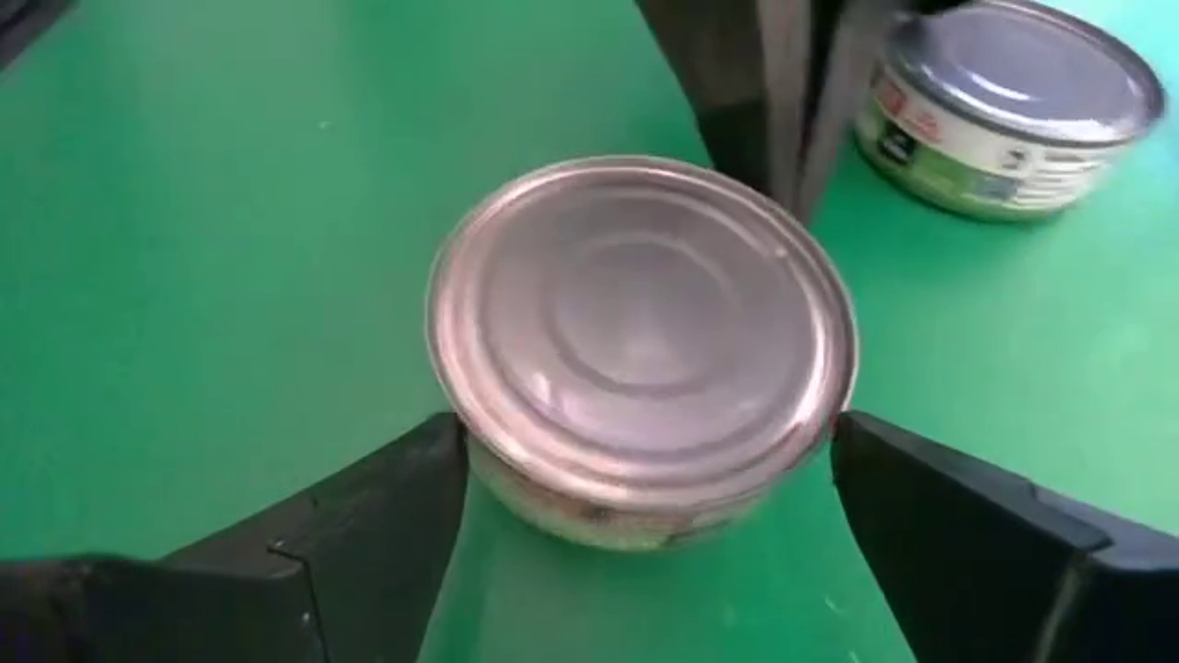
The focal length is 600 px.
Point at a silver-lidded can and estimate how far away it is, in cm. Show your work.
Location: (642, 341)
Edges: (456, 413), (835, 269)
Size in the image = sqrt((835 - 456)^2 + (413 - 269)^2) = 405 px
Physical size: about 8.0 cm
Distance = focal length * physical size / size in the image = 600 * 8.0 / 405 = 11.9 cm
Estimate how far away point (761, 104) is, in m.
0.136
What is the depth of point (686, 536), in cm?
10.6
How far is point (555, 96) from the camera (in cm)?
21.5
